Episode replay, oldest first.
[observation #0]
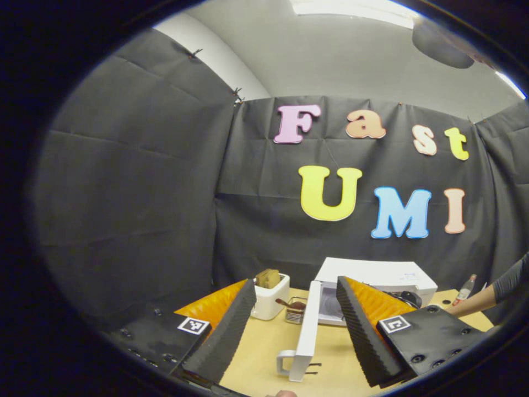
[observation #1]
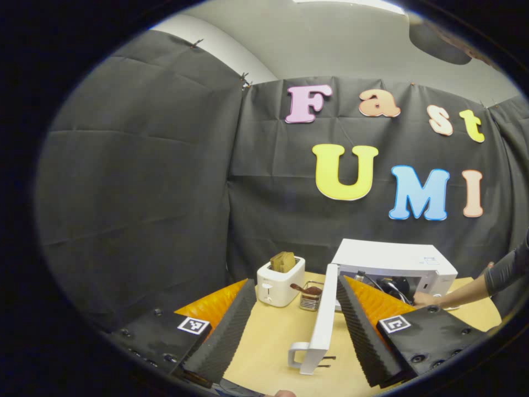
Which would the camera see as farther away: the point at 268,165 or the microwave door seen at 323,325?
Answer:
the point at 268,165
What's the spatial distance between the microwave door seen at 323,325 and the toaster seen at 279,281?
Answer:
about 32 cm
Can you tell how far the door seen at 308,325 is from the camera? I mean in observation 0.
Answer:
about 28 cm
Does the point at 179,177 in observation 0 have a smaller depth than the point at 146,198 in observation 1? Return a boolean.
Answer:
false
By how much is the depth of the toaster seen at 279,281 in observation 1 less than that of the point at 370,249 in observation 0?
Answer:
25 cm
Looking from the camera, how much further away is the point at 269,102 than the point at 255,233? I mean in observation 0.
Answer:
about 21 cm
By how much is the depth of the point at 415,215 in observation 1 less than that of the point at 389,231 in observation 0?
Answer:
10 cm
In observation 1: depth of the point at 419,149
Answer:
about 66 cm
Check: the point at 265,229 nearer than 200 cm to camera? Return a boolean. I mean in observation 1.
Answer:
true
